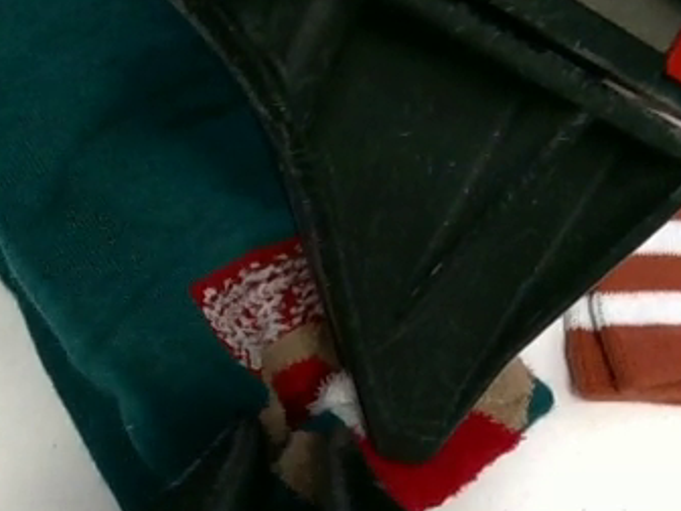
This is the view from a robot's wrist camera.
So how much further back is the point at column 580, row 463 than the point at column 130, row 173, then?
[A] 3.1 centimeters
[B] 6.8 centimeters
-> A
